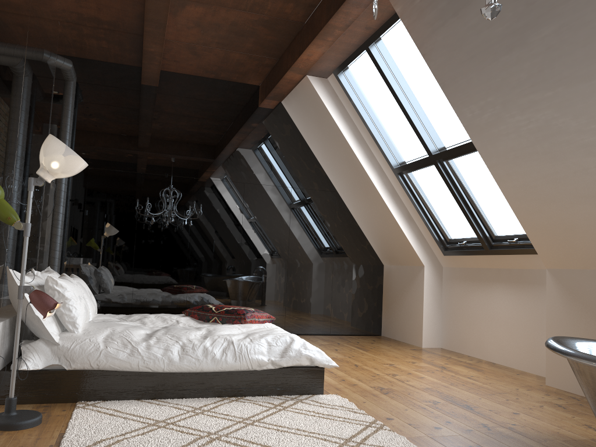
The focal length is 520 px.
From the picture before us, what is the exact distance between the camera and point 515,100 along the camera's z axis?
12.3 ft

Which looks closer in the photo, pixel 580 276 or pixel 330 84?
pixel 580 276

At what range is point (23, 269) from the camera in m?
2.82

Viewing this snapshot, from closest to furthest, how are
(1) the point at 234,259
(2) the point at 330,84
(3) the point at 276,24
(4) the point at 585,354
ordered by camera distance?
(4) the point at 585,354, (3) the point at 276,24, (2) the point at 330,84, (1) the point at 234,259

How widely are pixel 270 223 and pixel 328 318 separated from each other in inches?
60.7

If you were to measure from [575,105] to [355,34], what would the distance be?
232 centimetres

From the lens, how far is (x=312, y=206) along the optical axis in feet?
23.6

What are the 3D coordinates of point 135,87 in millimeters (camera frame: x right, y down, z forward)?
(-2063, -1729, 6568)

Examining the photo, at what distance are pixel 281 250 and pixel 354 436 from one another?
434 cm

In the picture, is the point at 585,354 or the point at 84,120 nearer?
the point at 585,354

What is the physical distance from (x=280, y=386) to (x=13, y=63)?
300 centimetres

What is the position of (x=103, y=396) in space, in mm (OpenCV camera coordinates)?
(-1223, 1087, 3252)

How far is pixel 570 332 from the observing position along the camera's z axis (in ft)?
13.9

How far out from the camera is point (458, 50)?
12.9 feet

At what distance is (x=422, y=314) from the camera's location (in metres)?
6.38

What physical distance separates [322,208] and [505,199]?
283cm

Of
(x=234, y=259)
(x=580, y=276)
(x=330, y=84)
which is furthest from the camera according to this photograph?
(x=234, y=259)

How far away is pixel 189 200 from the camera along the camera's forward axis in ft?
21.9

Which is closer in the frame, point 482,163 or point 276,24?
point 482,163

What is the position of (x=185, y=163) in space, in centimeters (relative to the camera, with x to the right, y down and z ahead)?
(-146, -78, 669)

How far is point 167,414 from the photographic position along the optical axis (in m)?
3.03

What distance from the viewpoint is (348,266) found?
729cm

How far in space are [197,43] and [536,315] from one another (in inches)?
180
